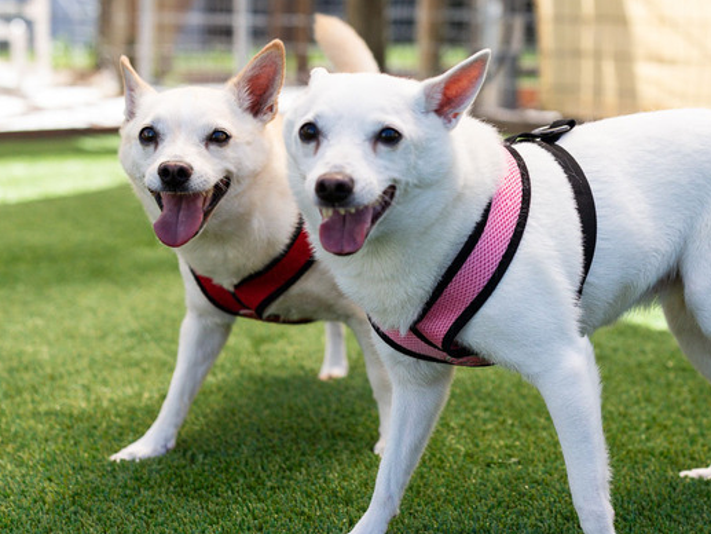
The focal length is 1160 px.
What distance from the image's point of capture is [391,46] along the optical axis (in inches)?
313

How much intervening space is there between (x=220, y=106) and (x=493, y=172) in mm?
632

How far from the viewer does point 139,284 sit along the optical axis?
370cm

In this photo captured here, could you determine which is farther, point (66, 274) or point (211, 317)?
point (66, 274)

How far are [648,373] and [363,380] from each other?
2.25 ft

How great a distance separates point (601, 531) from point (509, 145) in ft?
2.05

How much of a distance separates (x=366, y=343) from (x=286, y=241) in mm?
284

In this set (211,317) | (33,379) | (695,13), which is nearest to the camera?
(211,317)

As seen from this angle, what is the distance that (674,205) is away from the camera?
1.84 m

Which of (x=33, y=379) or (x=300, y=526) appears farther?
(x=33, y=379)

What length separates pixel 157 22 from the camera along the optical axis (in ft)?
28.1

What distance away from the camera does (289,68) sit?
331 inches

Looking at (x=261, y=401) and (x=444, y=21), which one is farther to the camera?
(x=444, y=21)

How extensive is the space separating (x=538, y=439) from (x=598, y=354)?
0.63 m

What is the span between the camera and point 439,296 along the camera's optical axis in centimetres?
169

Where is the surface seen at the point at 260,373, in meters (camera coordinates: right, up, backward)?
(-0.23, -0.26, -2.89)

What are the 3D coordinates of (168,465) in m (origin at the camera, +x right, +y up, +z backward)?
(-0.36, -0.38, -2.26)

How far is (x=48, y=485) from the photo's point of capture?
2172mm

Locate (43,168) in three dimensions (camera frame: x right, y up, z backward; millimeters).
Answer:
(-1554, 492, -5931)

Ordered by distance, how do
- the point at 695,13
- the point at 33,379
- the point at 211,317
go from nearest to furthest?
the point at 211,317, the point at 33,379, the point at 695,13

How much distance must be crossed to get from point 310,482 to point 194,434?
38cm

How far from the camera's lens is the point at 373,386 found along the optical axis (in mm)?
2325

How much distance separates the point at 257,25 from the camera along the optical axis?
30.1 ft
